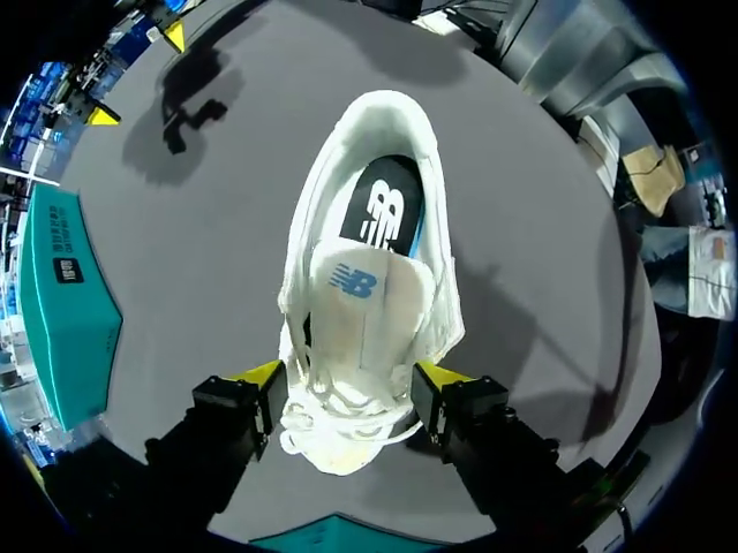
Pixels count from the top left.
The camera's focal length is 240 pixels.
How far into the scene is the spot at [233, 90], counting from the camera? It's 21.3 centimeters away.
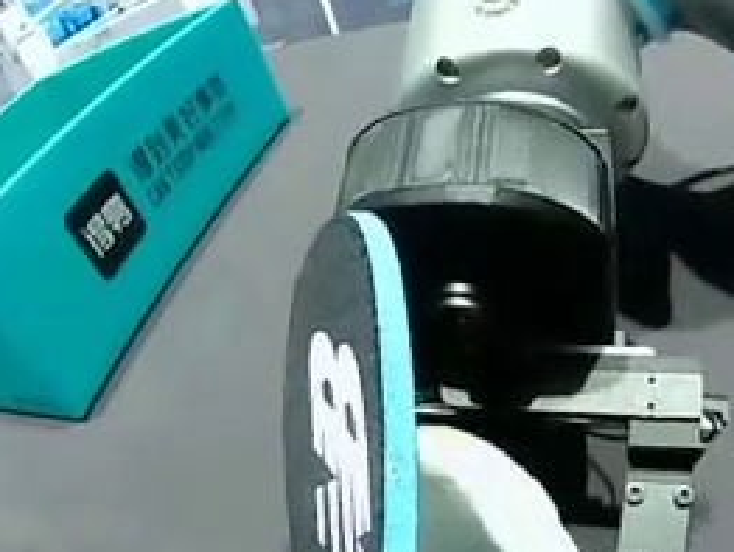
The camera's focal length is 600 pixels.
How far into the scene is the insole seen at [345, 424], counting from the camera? It's 9.8 centimeters away.
